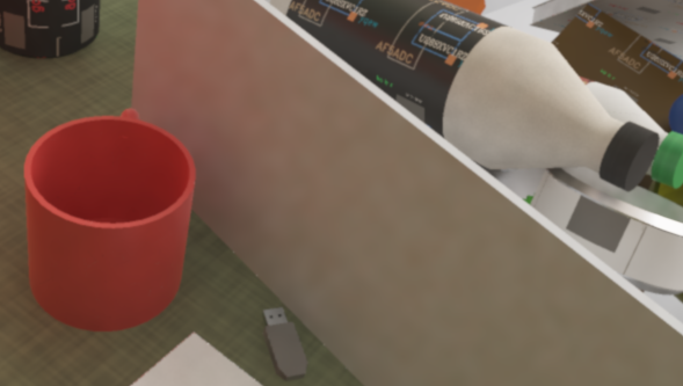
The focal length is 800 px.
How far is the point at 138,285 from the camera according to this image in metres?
0.420

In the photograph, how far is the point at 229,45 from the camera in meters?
0.423

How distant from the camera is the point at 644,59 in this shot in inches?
23.75

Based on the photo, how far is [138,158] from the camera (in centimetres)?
45.8

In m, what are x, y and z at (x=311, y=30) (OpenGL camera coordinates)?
(-0.017, 0.089, -0.434)

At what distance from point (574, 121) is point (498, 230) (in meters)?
0.071

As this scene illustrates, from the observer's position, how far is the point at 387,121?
358 millimetres

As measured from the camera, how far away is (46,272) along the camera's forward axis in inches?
16.32

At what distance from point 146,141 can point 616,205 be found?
25.3 cm

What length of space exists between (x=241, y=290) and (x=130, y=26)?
0.935 ft

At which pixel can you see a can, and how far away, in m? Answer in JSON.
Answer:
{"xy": [626, 228], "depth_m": 0.356}

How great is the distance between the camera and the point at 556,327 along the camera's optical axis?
1.090 ft

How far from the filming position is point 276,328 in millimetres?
455

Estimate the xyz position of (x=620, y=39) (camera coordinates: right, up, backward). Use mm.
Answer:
(217, 119, -614)

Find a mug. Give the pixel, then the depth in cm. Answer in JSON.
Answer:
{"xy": [107, 189], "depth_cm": 47.4}
